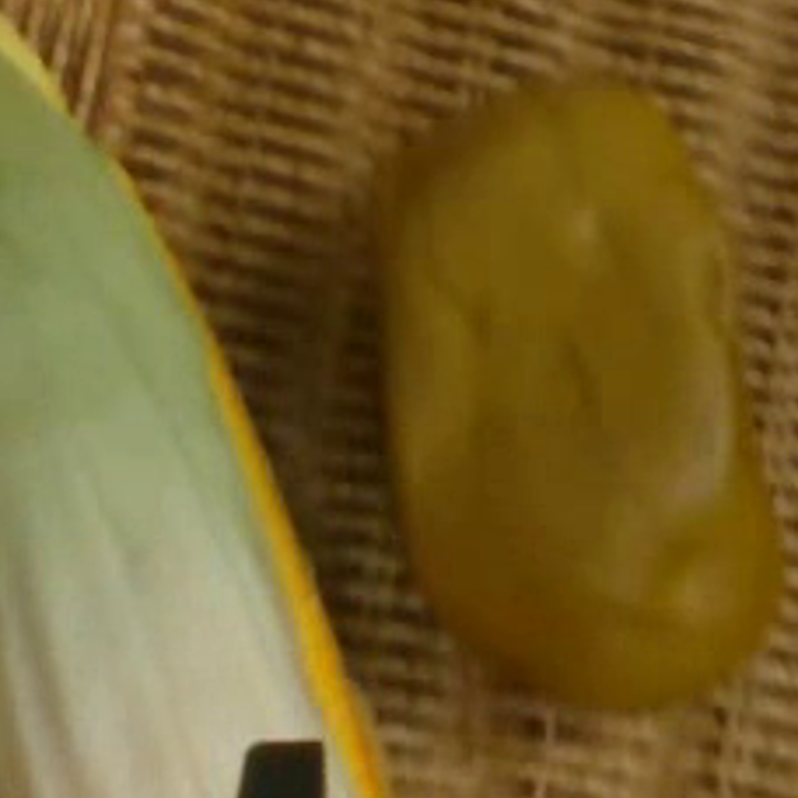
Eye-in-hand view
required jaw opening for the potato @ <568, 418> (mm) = 50
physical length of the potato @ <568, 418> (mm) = 90
